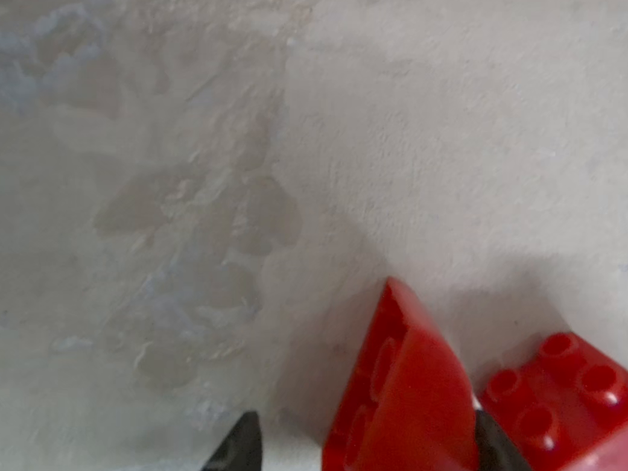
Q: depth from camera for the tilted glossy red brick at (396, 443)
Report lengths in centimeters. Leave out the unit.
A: 8.1
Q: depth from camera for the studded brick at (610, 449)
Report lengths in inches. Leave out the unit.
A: 3.1
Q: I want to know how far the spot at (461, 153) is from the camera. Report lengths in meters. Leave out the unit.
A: 0.099
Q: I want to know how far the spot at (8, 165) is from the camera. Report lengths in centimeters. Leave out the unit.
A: 10.5
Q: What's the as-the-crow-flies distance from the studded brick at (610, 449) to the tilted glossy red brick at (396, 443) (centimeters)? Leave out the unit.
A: 4.3
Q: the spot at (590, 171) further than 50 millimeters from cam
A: Yes.
